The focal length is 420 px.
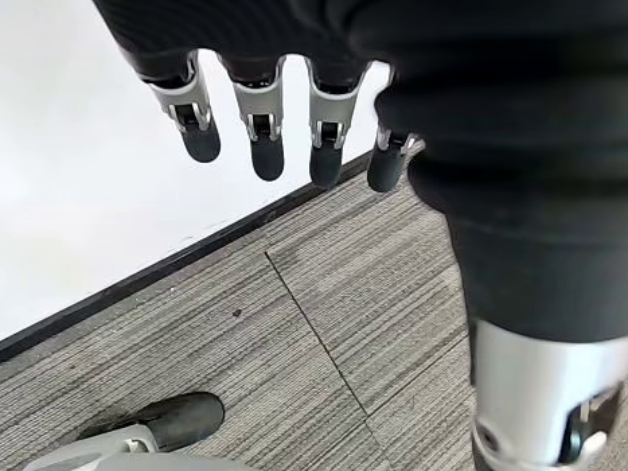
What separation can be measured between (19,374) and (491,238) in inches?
24.42

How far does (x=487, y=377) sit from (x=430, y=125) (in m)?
0.05

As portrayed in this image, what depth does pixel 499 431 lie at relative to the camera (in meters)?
0.08

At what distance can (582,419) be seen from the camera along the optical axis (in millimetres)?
71

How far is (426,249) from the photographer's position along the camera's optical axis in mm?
760

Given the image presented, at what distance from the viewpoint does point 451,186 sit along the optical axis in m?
0.07

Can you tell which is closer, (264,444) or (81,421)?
(81,421)

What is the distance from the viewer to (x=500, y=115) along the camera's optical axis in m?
0.06

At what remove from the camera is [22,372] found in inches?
19.93

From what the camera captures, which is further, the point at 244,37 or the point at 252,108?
the point at 252,108

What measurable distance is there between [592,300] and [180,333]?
57.9 cm

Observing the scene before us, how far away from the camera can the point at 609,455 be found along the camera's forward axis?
750mm

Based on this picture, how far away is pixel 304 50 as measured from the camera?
8.7 centimetres

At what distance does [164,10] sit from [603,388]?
101 millimetres

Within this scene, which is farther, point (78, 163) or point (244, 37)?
point (78, 163)

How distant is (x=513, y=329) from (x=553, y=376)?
0.01m

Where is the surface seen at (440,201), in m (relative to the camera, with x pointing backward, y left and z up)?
(-0.071, -0.021, 0.005)

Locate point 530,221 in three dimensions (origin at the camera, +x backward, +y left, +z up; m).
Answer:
(-0.061, -0.030, 0.002)

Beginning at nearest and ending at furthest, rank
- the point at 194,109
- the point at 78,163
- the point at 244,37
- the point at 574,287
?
1. the point at 574,287
2. the point at 244,37
3. the point at 194,109
4. the point at 78,163

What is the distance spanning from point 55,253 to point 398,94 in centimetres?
48.6

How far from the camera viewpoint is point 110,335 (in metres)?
0.55

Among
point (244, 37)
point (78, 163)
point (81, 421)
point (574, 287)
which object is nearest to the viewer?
point (574, 287)

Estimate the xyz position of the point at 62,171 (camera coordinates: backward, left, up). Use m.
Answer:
(-0.392, 0.235, 0.059)
